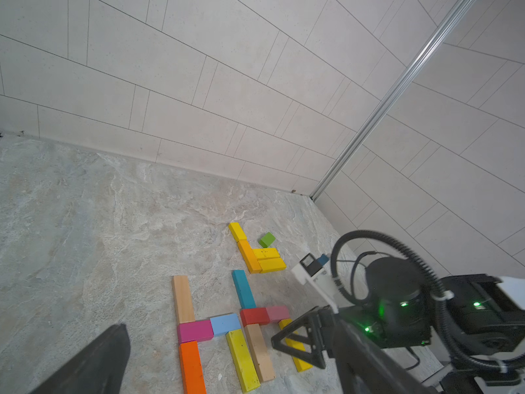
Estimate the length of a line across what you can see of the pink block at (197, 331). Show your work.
True size ≈ 6.1 cm
Opposite edges: (178, 334), (212, 329)
Size in pixels = √((212 - 178)² + (334 - 329)²) = 34 px
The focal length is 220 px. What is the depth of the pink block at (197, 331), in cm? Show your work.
Distance = focal length × true size / size in pixels = 220 × 6.1 / 34 = 39.5 cm
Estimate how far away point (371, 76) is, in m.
0.797
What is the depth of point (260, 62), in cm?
63.6
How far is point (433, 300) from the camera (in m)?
0.252
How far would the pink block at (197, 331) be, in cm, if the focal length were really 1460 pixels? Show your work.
Distance = focal length × true size / size in pixels = 1460 × 6.1 / 34 = 261.9 cm
